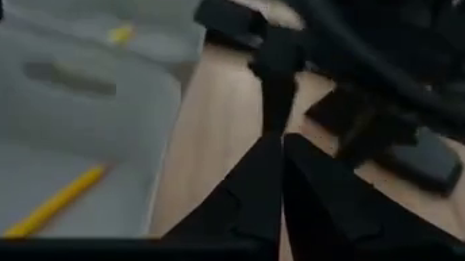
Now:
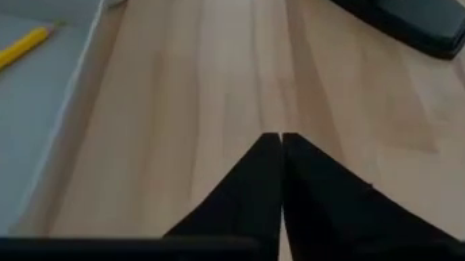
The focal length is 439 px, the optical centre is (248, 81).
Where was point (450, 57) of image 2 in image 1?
[446, 196]
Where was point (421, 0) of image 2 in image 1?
[417, 144]
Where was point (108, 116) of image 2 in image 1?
hidden
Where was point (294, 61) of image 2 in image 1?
hidden
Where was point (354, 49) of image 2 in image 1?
hidden
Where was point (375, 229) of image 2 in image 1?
on the gripper
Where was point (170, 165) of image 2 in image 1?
out of view
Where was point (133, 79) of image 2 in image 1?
[173, 217]
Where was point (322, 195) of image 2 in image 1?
on the gripper
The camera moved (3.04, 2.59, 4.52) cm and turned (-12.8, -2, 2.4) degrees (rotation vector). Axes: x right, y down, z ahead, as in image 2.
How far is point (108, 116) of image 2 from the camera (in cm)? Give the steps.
In image 1: hidden, so can't triangulate
Depth: about 22.8 cm
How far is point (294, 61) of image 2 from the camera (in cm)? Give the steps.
In image 1: hidden, so can't triangulate
Depth: about 29.9 cm
